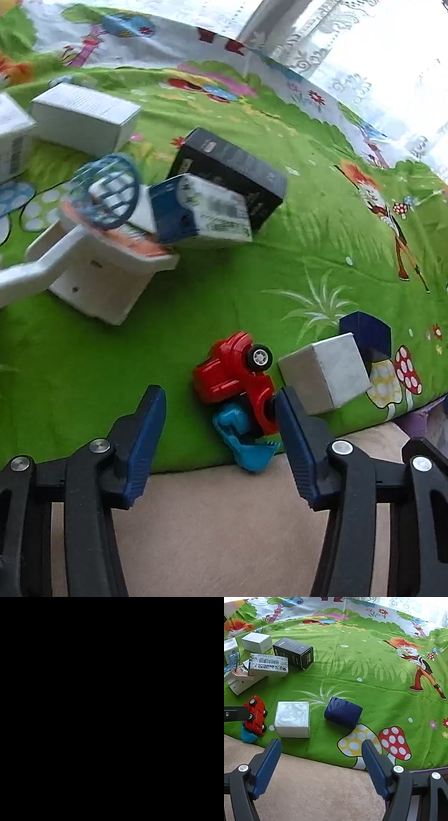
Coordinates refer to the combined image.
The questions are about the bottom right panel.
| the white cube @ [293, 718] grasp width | 44 mm |
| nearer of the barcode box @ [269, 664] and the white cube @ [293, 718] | the white cube |
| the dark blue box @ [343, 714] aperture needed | 48 mm |
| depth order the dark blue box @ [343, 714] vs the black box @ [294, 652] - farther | the black box |
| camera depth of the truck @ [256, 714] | 180 mm |
